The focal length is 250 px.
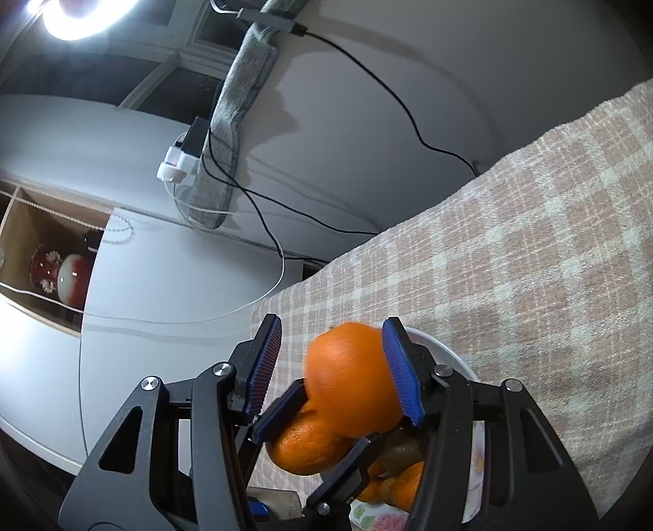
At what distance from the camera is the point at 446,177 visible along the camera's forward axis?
0.357 meters

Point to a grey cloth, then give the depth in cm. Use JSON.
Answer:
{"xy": [241, 106], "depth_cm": 24.3}

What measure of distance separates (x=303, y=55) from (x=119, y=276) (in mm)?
534

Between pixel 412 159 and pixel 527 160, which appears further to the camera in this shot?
pixel 412 159

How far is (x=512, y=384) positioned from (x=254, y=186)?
431 mm

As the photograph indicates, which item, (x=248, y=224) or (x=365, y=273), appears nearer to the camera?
(x=365, y=273)

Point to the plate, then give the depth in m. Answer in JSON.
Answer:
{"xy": [449, 351], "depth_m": 0.115}

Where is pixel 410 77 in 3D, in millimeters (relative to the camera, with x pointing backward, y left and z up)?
(-215, -90, 199)

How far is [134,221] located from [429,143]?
61.3 centimetres

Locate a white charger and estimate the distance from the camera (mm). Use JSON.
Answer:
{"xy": [176, 163], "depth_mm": 362}

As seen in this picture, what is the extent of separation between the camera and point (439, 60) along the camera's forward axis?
0.186 meters

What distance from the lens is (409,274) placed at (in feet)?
0.655

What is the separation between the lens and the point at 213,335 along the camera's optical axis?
0.493 meters

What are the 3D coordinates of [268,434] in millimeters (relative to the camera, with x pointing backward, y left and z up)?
(-136, 41, -118)

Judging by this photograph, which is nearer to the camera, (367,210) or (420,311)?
(420,311)

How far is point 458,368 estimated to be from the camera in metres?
0.109

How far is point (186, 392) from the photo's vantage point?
0.217 ft

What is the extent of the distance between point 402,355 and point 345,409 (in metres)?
0.059

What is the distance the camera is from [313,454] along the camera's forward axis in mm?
132

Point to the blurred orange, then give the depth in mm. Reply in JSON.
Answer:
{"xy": [351, 376], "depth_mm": 123}

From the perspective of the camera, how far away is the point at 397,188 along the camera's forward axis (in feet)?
1.305
